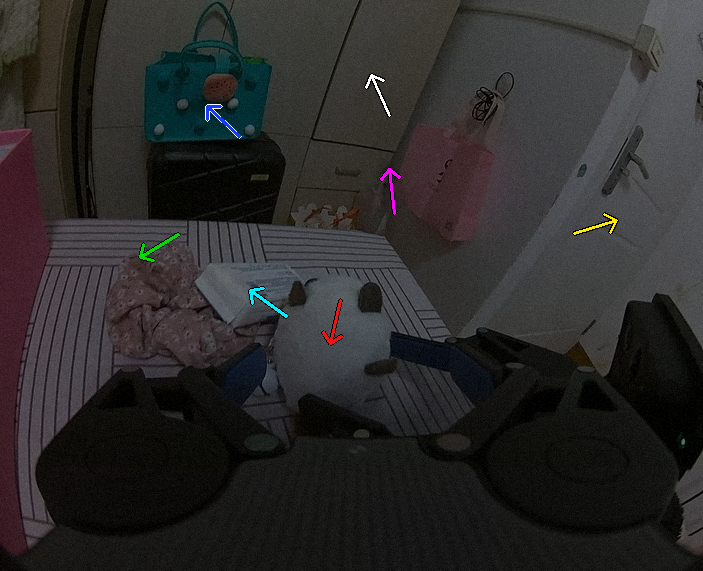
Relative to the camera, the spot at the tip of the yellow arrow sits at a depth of 77.7cm.
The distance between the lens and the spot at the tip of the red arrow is 16.8cm.
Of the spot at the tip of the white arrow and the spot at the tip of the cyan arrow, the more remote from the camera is the spot at the tip of the white arrow.
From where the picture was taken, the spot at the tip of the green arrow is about 17.7cm away.
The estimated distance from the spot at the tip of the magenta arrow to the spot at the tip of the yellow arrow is 85.0cm.
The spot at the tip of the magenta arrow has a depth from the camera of 122.8cm.
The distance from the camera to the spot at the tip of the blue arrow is 63.6cm.
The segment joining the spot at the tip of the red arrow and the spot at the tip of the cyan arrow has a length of 6.4cm.
